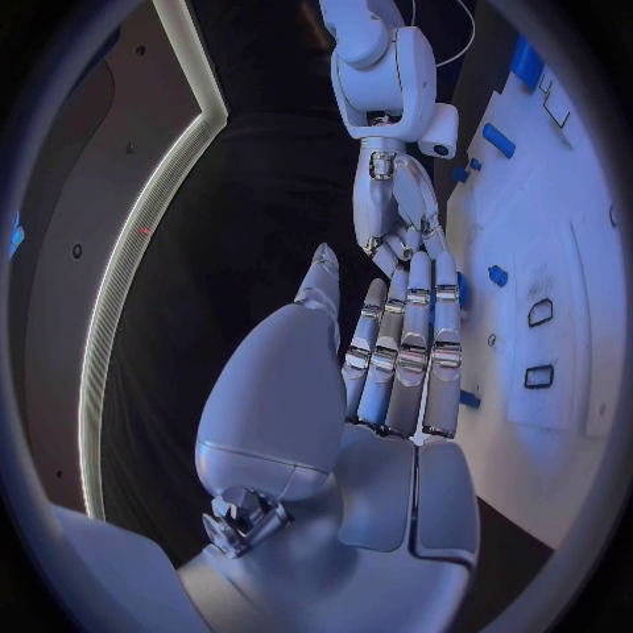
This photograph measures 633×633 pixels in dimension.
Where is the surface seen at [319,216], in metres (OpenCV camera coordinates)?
(0.004, -0.344, 0.725)

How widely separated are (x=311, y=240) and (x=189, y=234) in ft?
2.266

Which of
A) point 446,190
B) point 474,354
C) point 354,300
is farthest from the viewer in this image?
point 354,300

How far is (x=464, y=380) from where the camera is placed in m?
0.149

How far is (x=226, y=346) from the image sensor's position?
68.5 cm

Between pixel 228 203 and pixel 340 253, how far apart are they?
2.026 feet

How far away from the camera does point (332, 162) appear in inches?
29.75

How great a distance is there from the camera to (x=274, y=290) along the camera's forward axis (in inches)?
27.57

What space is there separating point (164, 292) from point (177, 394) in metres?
0.447

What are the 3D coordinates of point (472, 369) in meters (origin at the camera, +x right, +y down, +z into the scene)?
(0.160, 0.045, 0.141)

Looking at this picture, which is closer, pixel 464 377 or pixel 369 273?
pixel 464 377

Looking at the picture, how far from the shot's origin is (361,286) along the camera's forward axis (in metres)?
0.674

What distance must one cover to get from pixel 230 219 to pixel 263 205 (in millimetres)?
178

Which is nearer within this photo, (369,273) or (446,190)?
(446,190)

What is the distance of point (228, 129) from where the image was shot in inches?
34.83

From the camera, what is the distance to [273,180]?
77.4 centimetres

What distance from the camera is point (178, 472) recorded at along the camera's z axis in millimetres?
597

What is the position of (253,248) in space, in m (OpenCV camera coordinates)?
(-0.286, -0.239, 0.733)

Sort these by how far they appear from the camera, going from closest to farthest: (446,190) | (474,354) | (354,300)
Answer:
(474,354) < (446,190) < (354,300)

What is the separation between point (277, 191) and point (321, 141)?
0.344m

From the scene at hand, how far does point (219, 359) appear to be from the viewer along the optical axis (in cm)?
67.9

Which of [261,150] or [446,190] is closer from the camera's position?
[446,190]

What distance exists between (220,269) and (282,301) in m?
0.335
